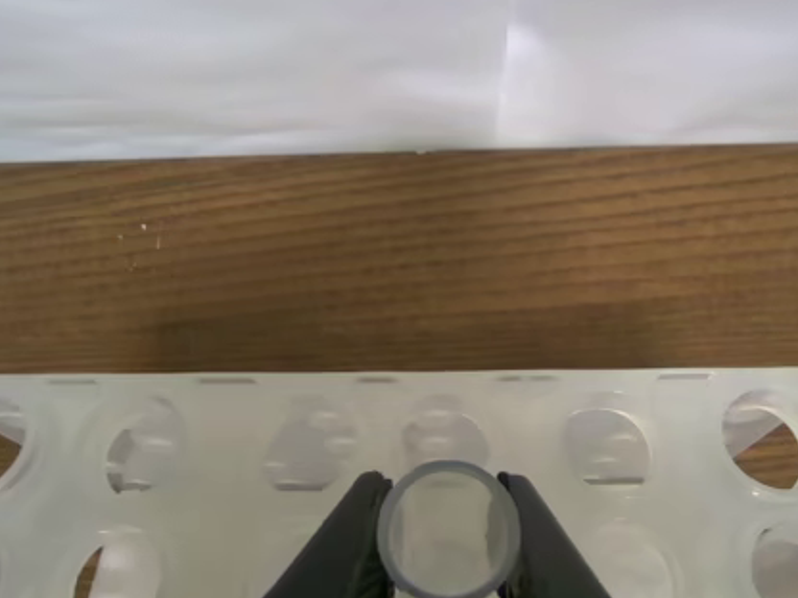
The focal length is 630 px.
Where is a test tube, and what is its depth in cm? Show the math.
Pixel: (447, 522)
Opposite edges: (401, 591), (495, 479)
Span in the image = sqrt((495 - 401)^2 + (591 - 479)^2) = 146 px
Actual span: about 1.8 cm
Distance = focal length * actual span / span in the image = 630 * 1.8 / 146 = 7.8 cm
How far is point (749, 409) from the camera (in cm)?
12.8
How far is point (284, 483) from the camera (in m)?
0.115
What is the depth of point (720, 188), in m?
0.264
